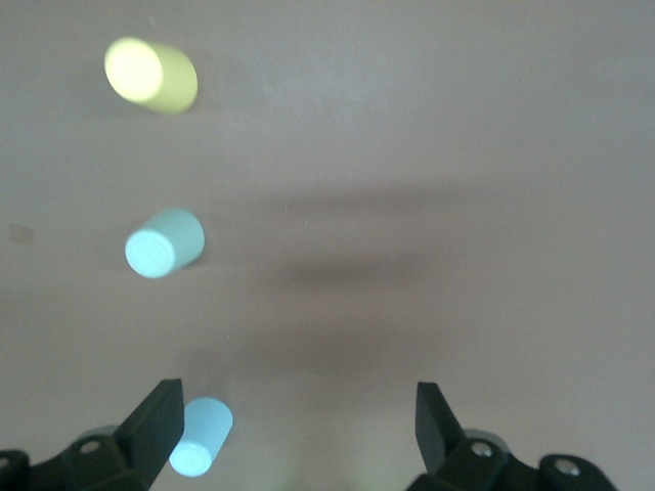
<question>In the photo, does the yellow cup seen at [154, 76] appear to the left of the hand?</question>
<answer>Yep.</answer>
<question>Left or right of the gripper: the light blue cup seen at [169, 240]? Answer in a sentence.</question>
<answer>Relative to the gripper, the light blue cup seen at [169, 240] is on the left.</answer>
<question>How far does the hand need to go straight ahead to be even with the light blue cup seen at [169, 240]? Answer in a sentence.</question>
<answer>The light blue cup seen at [169, 240] lies ahead of the gripper tips, along the gripper axis, by 28.6 cm.</answer>
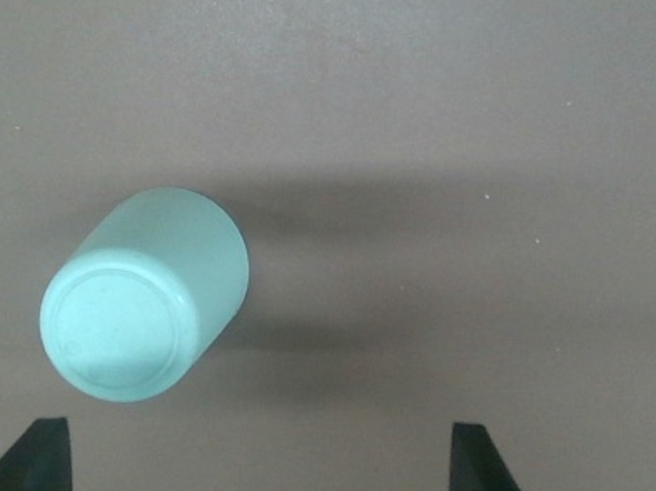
<question>In the photo, does the light blue cup appear to the left of the hand?</question>
<answer>Yep.</answer>
<question>How far does the hand need to go straight ahead to be even with the light blue cup? Answer in a sentence.</question>
<answer>The light blue cup lies ahead of the gripper tips, along the gripper axis, by 5.8 cm.</answer>
